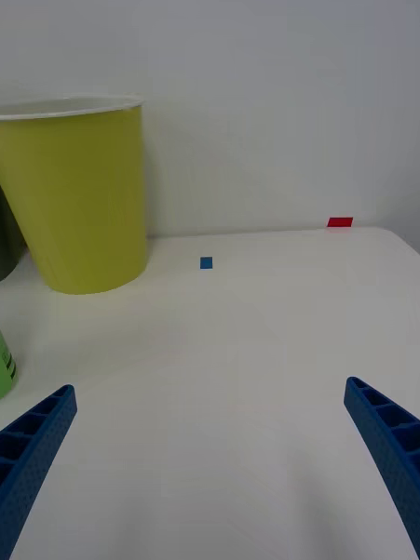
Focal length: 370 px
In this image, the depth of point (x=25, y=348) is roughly 40.8 cm.
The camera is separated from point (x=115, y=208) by 45.6 cm.
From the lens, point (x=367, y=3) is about 48.8 cm away.
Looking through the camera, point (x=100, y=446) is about 29.9 cm away.
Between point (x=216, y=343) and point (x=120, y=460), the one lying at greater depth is point (x=216, y=343).
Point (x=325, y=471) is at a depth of 27.5 cm.
